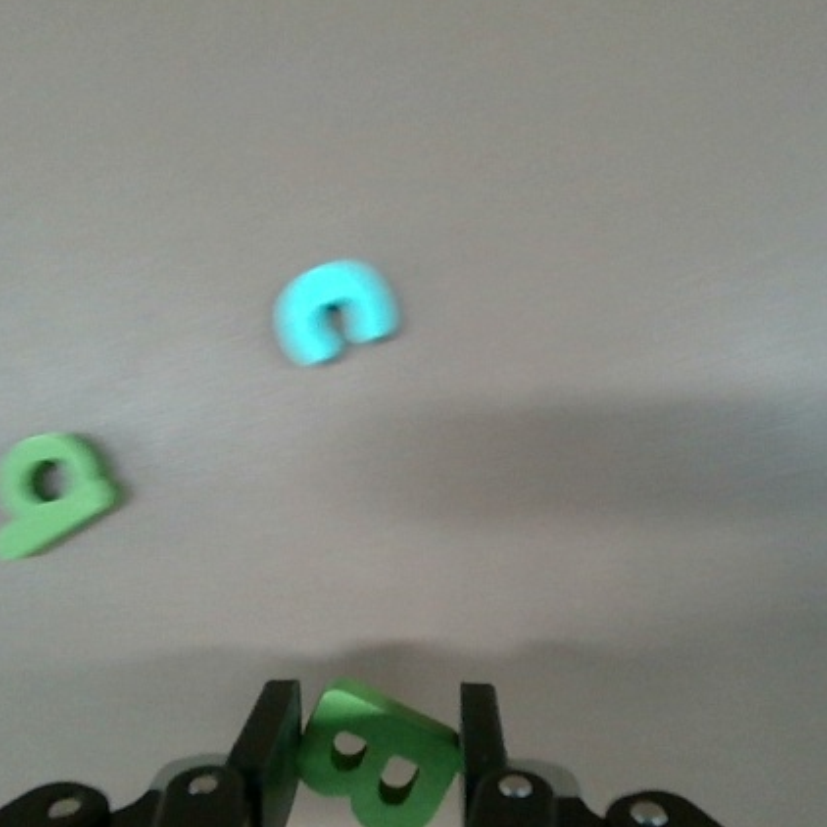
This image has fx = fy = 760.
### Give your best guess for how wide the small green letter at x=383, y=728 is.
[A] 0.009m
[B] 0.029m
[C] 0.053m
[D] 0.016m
B

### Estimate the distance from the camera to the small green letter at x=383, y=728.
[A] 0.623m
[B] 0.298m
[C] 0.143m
C

